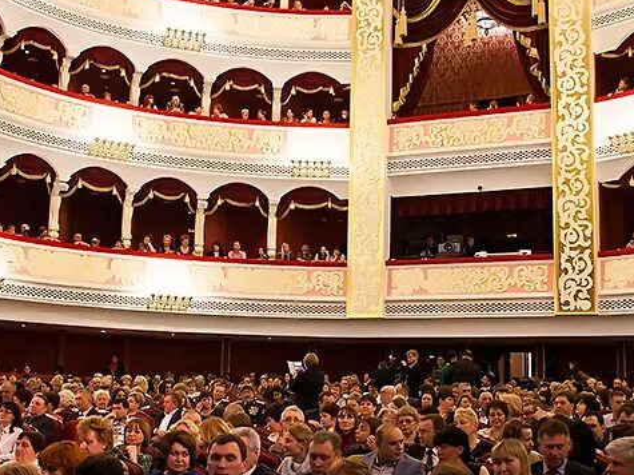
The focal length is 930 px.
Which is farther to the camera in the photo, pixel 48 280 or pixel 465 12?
pixel 465 12

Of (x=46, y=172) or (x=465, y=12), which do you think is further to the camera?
(x=465, y=12)

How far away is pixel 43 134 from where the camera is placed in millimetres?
17404

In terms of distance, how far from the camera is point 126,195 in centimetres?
1909

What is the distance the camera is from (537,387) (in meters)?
12.7

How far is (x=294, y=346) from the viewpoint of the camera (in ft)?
64.1

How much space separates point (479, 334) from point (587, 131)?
13.9ft

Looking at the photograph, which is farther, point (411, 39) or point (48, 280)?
point (411, 39)

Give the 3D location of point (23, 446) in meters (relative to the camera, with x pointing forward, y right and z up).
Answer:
(5.44, -1.74, -1.24)

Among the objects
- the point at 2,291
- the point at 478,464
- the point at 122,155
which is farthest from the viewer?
the point at 122,155

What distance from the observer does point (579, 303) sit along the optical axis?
54.1ft

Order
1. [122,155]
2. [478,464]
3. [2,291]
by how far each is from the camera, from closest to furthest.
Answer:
[478,464], [2,291], [122,155]

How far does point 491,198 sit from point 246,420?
12.9m

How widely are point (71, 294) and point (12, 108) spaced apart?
139 inches

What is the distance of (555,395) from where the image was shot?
27.4 feet

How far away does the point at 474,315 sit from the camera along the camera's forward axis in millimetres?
17268

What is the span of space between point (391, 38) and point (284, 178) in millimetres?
3778

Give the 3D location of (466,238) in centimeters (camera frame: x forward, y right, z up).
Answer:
(1983, 318, -2)

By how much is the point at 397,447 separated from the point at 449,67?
16423 millimetres

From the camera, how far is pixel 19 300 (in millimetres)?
16214

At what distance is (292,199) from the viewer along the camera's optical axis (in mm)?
20068

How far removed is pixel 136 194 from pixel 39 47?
11.8ft

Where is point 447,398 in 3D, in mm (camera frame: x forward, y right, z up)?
(8141, 1148, -1415)
